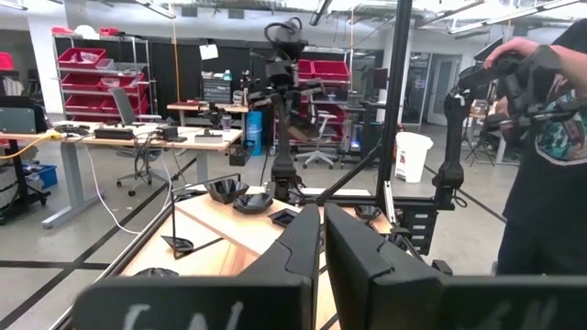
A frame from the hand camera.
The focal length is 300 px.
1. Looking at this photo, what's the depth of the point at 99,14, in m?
It's about 4.429 meters away.
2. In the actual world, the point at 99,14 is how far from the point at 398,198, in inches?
Just about 208.9 inches.
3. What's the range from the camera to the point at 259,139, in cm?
Roughly 428.3 centimeters.
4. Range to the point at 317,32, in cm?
That's 472.3 centimeters.
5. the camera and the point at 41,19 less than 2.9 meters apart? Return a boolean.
false
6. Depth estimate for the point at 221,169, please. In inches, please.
About 140.3 inches.
